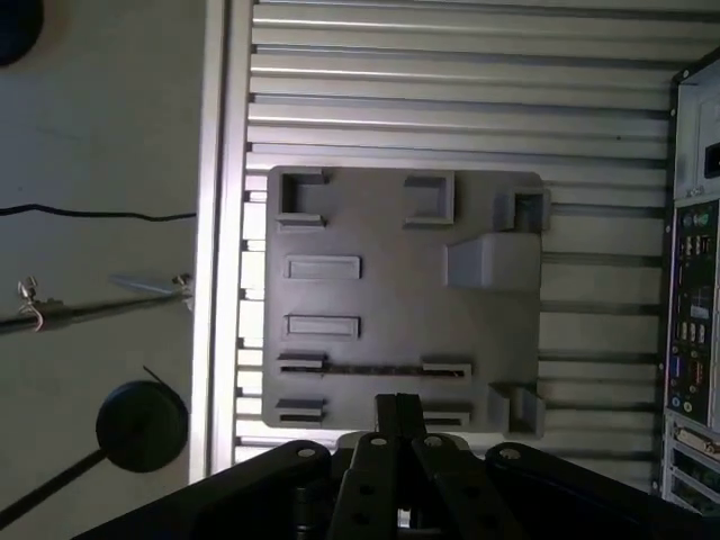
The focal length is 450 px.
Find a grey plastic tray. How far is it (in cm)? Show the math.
Pixel: (403, 276)
Endpoints: (266, 297), (539, 305)
Span in pixels = √((539 − 266)² + (305 − 297)²) = 273 px
Actual span ≈ 21.5 cm
Depth = focal length × actual span ÷ span in pixels = 450 × 21.5 ÷ 273 = 35.4 cm
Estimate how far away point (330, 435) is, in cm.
35.3
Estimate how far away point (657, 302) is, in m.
0.355
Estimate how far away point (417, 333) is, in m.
0.348
